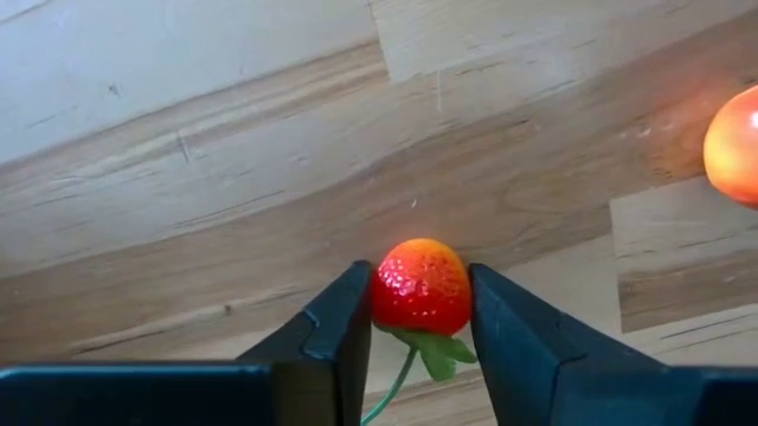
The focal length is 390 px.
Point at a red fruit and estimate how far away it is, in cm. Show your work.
Pixel: (419, 282)
Edges: (416, 329), (429, 239)
Apparent size = √((429 - 416)² + (329 - 239)²) = 91 px
True size ≈ 2.3 cm
Depth = focal length × true size / apparent size = 390 × 2.3 / 91 = 9.9 cm
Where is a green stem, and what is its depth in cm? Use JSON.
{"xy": [383, 404], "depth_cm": 12.3}
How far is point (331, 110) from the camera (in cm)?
9.1
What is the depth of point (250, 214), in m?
0.100
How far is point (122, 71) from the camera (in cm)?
8.7
